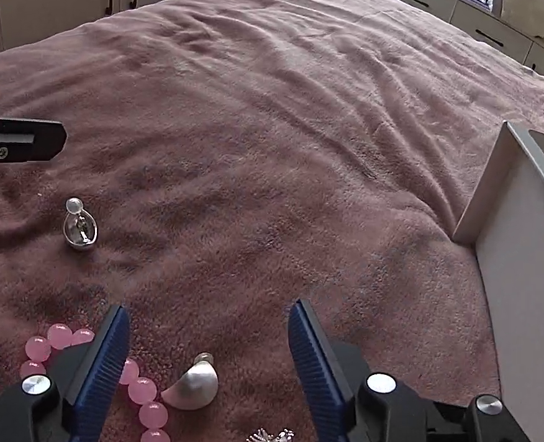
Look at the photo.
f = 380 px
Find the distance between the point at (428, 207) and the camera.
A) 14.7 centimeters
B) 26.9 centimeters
B)
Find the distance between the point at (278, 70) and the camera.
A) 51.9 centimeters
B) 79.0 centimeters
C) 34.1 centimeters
C)
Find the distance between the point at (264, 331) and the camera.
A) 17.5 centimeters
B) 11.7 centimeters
A)
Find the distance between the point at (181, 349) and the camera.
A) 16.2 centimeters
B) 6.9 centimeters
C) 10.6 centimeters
A)
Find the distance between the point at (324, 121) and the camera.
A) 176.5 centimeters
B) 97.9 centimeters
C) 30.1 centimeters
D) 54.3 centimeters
C)
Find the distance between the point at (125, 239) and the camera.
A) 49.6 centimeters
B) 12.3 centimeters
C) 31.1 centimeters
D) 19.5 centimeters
D)
